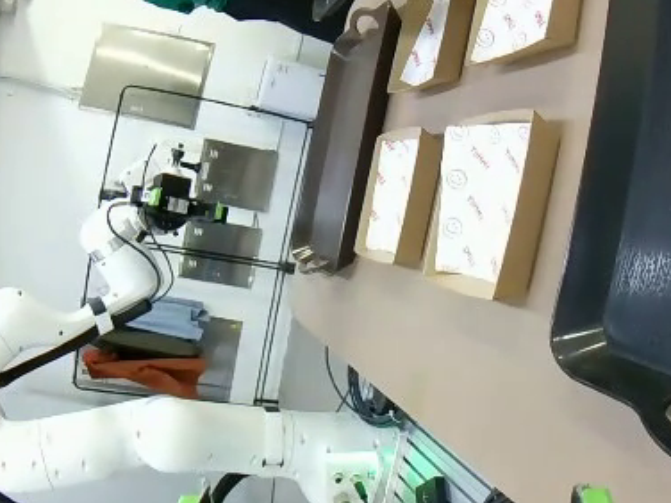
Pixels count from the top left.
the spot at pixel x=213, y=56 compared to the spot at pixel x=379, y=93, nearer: the spot at pixel x=379, y=93
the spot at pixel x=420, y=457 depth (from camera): 35 in
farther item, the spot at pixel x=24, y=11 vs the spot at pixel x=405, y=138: the spot at pixel x=24, y=11
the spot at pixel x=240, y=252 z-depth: 165 in
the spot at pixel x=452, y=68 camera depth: 25 in
